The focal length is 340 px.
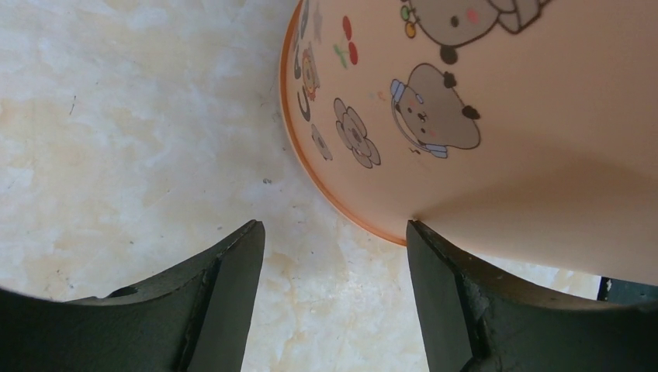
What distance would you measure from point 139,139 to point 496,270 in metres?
0.217

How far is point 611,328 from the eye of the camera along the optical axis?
43 millimetres

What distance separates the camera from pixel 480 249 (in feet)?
0.494

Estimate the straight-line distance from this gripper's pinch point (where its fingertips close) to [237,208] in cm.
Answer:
10.1

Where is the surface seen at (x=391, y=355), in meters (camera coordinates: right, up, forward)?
(0.042, -0.125, 0.247)

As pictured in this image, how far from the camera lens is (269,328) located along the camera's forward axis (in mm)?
228

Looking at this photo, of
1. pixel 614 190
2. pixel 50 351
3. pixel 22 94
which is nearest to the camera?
pixel 50 351

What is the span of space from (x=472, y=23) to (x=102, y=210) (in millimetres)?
228

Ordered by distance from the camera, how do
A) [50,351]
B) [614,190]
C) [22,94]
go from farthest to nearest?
1. [22,94]
2. [614,190]
3. [50,351]

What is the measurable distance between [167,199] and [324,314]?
0.433 ft

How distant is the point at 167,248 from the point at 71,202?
0.063 meters

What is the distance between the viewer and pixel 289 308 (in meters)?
0.231

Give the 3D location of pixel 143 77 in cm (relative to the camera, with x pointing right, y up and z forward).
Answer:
(-12.5, 7.1, 21.7)

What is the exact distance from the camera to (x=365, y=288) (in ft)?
0.802

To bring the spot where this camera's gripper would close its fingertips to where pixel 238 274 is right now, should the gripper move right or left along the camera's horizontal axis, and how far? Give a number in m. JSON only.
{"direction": "left", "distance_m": 0.031}

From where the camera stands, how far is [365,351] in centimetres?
24.3

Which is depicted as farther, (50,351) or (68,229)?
(68,229)

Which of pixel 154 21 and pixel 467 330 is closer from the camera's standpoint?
pixel 467 330

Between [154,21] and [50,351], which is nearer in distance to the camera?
[50,351]

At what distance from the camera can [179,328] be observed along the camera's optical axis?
6.8 centimetres

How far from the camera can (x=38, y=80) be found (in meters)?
0.203

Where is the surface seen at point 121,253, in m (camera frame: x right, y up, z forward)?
(-0.134, -0.043, 0.209)

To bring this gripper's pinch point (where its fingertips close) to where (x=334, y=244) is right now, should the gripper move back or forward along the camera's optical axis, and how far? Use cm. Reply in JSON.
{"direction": "forward", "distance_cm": 9.1}

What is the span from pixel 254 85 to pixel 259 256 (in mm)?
139

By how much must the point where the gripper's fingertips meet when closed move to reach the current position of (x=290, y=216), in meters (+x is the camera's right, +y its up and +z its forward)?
(-0.031, -0.002, 0.085)

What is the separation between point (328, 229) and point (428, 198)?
0.117 m

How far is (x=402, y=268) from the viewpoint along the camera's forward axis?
0.826ft
